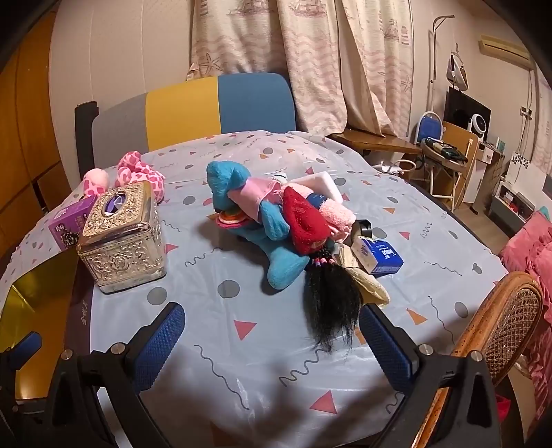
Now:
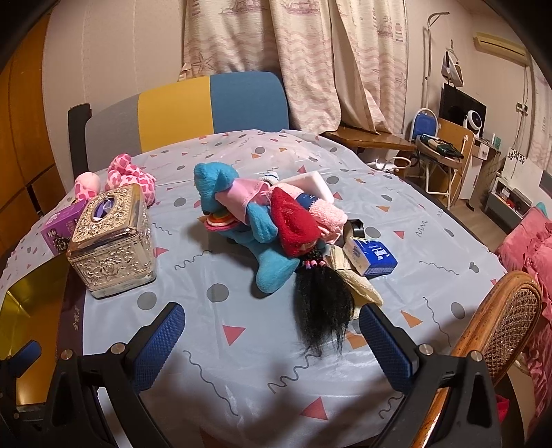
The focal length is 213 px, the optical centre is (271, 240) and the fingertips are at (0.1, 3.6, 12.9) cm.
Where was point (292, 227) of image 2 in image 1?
[303, 225]
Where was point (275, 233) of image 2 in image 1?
[287, 231]
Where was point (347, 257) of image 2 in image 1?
[355, 255]
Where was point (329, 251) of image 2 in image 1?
[338, 250]
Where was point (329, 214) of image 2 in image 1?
[339, 214]
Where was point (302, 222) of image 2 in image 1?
[313, 220]
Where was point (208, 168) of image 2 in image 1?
[221, 166]
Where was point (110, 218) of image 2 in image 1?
[122, 213]
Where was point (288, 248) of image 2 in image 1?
[299, 246]
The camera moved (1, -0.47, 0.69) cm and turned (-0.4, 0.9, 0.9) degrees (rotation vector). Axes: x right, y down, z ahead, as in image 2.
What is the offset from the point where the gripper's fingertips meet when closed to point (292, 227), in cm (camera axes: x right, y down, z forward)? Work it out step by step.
Match in image 1: (303, 225)
Lens distortion: small
Corrected for the turn = (303, 225) rotated by (0.4, -0.9, -0.9) degrees = (299, 223)
Shift in x = 299 - 292 = 7 px, too small to triangulate
Estimated depth ≈ 24.8 cm
Right of the camera = (x - centre x) · depth / focal length = (292 - 271) · 24.8 / 213 = 2.4 cm
Down from the camera = (y - centre y) · depth / focal length = (227 - 240) · 24.8 / 213 = -1.5 cm
From the fingertips = (right, down, depth) - fingertips = (2.4, -1.5, 24.8) - (0.1, 3.6, 12.9) = (2.3, -5.1, 11.9) cm
Between the fingers? no
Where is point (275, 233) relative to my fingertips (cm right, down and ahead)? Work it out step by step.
Match in image 1: (287, 231)
Lens distortion: small
Corrected for the turn = (287, 231) rotated by (0.4, -0.9, -0.9) degrees = (283, 229)
Shift in x = 283 - 275 = 8 px, too small to triangulate
Estimated depth ≈ 25.0 cm
Right of the camera = (x - centre x) · depth / focal length = (275 - 271) · 25.0 / 213 = 0.5 cm
Down from the camera = (y - centre y) · depth / focal length = (233 - 240) · 25.0 / 213 = -0.8 cm
From the fingertips = (right, down, depth) - fingertips = (0.5, -0.8, 25.0) - (0.1, 3.6, 12.9) = (0.4, -4.4, 12.1) cm
Between the fingers? no
